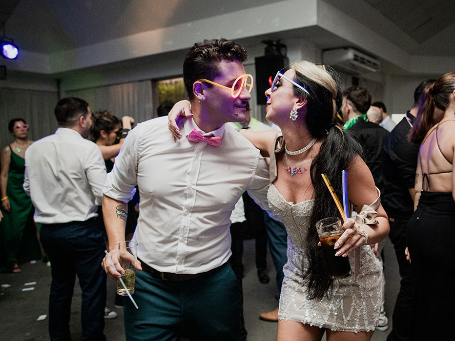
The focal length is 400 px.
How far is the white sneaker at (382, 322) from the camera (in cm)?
334.2
